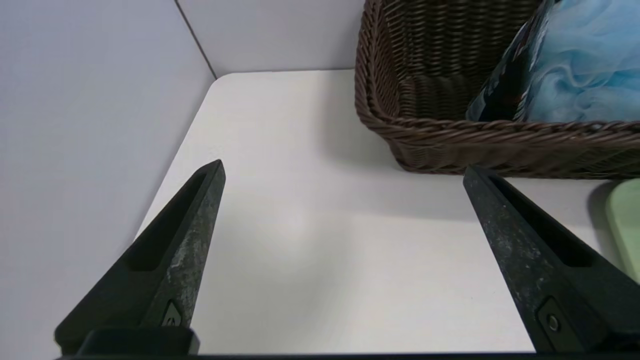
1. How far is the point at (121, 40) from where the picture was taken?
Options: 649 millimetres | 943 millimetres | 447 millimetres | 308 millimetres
308 millimetres
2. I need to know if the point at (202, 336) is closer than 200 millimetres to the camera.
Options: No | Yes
No
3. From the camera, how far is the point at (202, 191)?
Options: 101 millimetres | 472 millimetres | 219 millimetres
101 millimetres
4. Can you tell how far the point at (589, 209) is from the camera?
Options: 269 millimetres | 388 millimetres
269 millimetres
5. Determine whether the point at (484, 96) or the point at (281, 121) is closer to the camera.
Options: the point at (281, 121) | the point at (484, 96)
the point at (484, 96)
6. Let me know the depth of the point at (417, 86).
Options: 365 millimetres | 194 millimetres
365 millimetres
